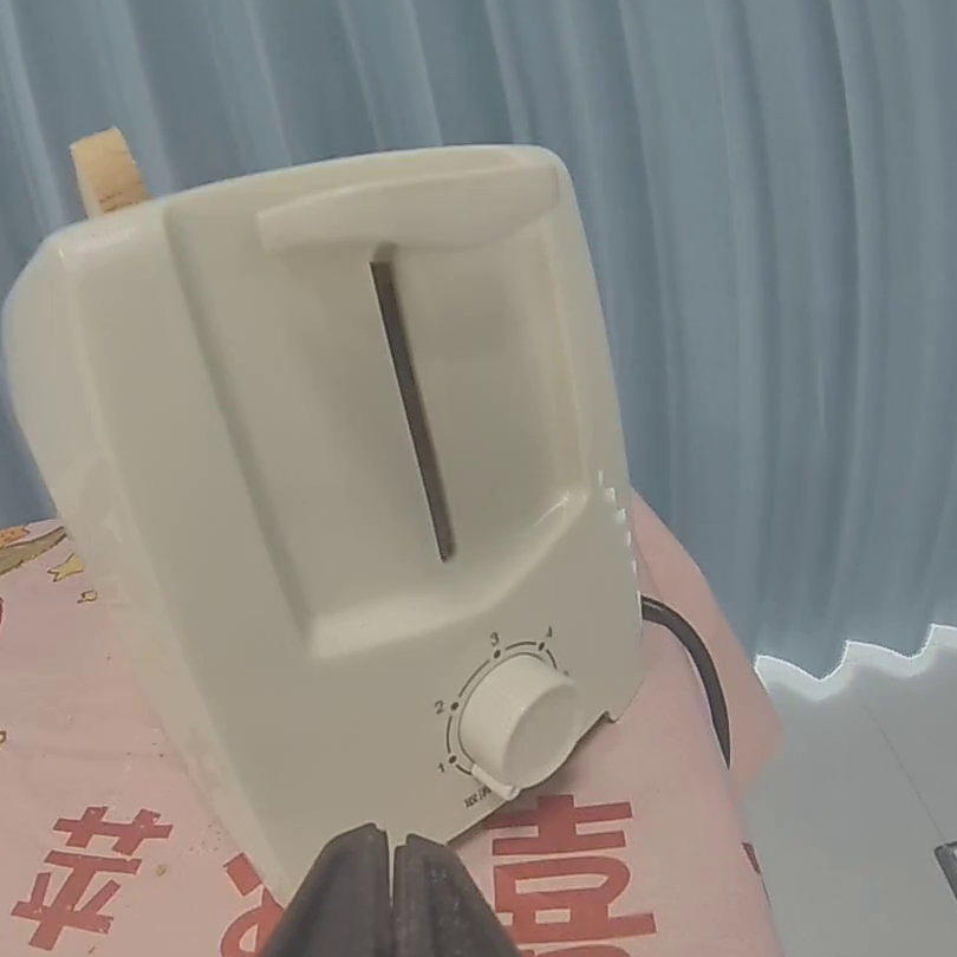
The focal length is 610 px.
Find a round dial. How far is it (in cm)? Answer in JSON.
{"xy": [512, 717], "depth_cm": 12.4}
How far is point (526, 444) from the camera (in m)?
0.129
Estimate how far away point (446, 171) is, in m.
0.102
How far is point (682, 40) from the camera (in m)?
0.627
